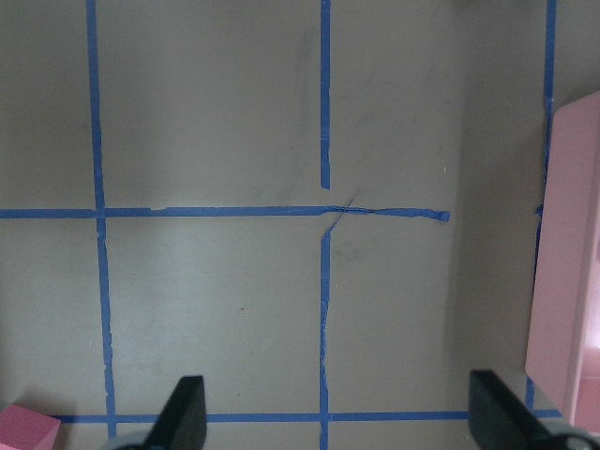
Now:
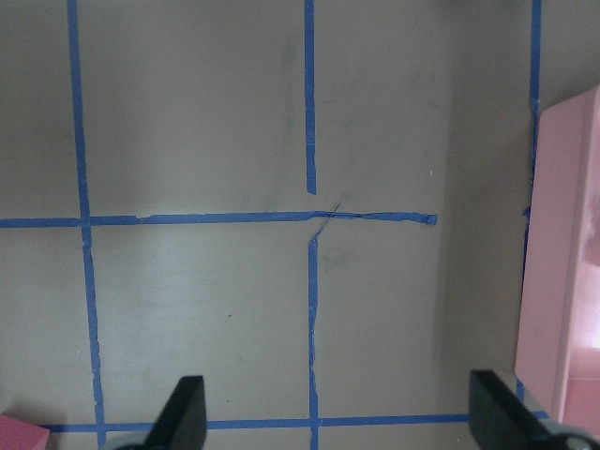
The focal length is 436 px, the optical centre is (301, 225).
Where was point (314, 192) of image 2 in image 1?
[328, 187]
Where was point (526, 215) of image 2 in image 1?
[538, 213]
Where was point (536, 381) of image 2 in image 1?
[548, 378]
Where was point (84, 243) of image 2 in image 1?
[99, 234]
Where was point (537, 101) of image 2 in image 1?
[551, 100]
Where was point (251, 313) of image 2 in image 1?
[263, 307]
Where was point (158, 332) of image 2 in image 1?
[171, 324]
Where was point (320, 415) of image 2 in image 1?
[330, 410]
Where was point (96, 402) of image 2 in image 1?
[107, 393]
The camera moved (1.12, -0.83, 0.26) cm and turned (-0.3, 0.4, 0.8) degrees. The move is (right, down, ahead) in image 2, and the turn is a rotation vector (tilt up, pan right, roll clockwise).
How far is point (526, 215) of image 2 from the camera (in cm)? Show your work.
Same point in image 1: (538, 213)
Lens distortion: small
Without the rotation = (538, 213) rotated by (0.3, -0.4, -0.8) degrees = (534, 207)
Disparity in x = 534 - 526 = 8 px, too small to triangulate
Depth by eye ≈ 47.2 cm
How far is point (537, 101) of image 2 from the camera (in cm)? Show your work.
Same point in image 1: (551, 100)
Lens distortion: small
Without the rotation = (551, 100) rotated by (0.3, -0.4, -0.8) degrees = (546, 95)
Disparity in x = 546 - 537 = 9 px, too small to triangulate
Depth by eye ≈ 45.7 cm
